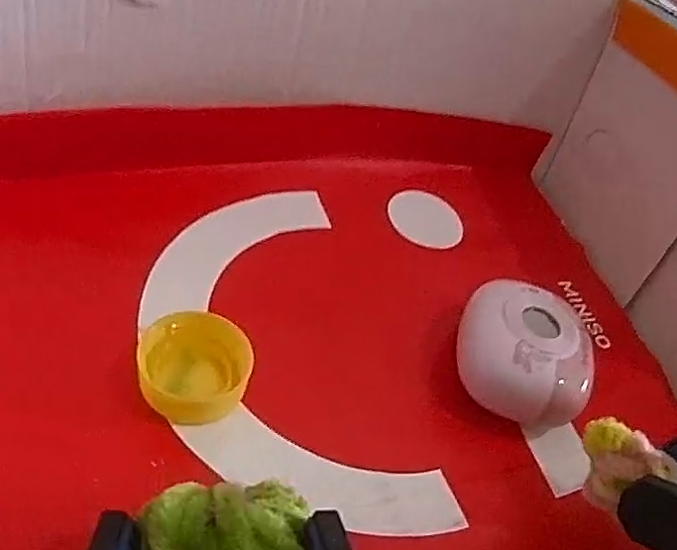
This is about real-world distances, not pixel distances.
The vector from the point at column 511, row 381 to the point at column 76, row 311 has a length of 129 millimetres.
The estimated depth of the point at column 76, row 311 from the camera is 166 millimetres.
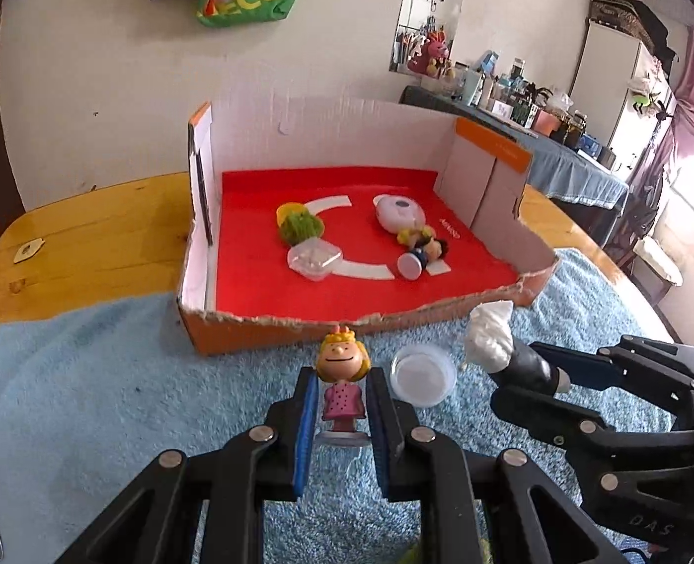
The vector from the point at column 478, row 166 to the point at column 237, row 189 has a length of 262 millimetres.
The estimated depth of the point at column 340, row 179 from the camera is 333 millimetres.
